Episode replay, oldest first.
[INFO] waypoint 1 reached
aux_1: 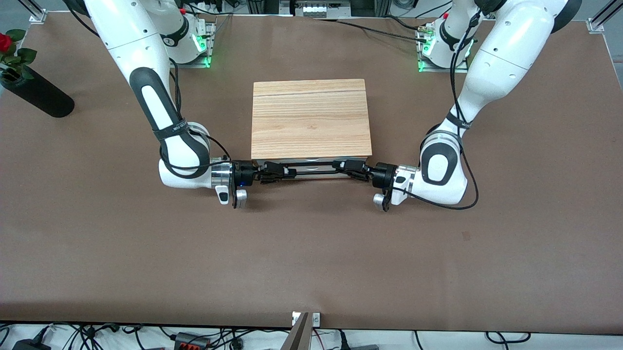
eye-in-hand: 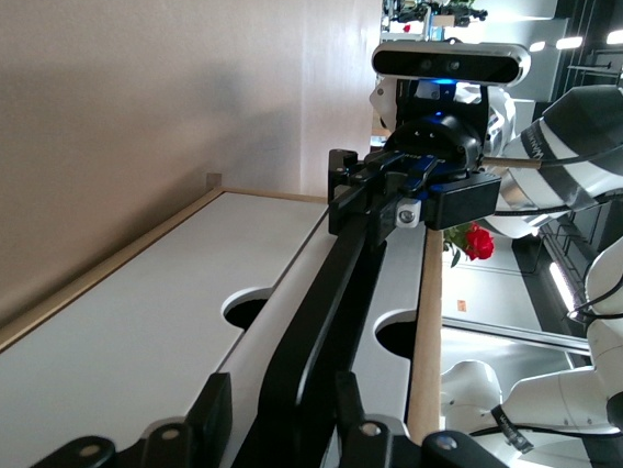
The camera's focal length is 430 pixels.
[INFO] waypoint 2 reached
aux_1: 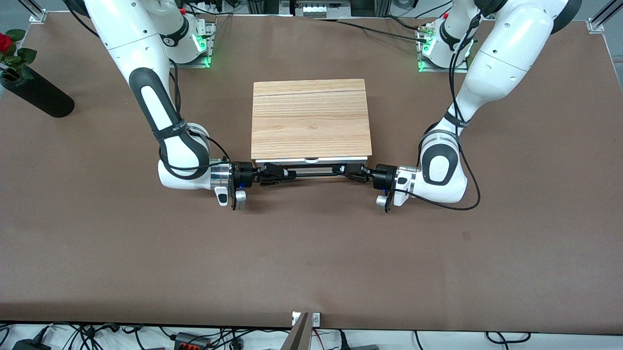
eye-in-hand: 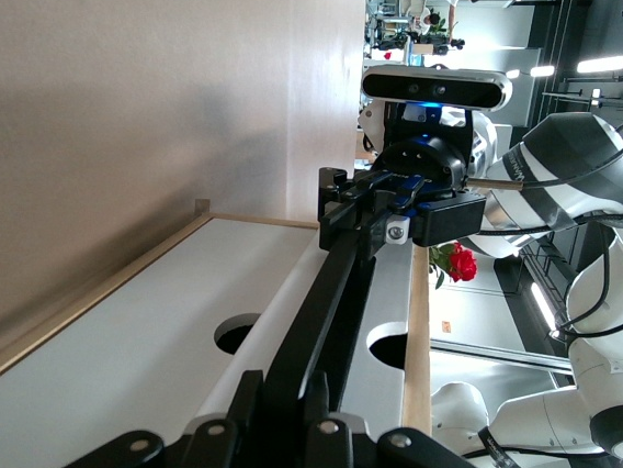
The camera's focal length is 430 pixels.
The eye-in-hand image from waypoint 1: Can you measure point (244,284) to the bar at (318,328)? 9.4 centimetres.
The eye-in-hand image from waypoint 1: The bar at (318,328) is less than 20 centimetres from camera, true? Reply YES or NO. YES.
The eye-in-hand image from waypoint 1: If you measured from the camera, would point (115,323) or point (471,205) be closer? Point (115,323).
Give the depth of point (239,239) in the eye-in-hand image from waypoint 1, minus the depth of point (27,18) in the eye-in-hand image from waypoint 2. 10.5 centimetres.
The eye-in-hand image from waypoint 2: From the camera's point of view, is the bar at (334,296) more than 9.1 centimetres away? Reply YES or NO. YES.
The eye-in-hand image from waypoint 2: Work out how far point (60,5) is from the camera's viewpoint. 21.7 centimetres.
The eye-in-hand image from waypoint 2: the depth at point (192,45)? 34.6 centimetres.
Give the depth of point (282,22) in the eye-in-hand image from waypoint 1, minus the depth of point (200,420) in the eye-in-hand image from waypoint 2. 37.1 centimetres.
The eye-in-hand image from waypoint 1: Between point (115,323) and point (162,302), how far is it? 2.7 centimetres.
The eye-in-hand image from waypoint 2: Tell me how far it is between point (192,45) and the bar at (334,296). 25.8 centimetres.
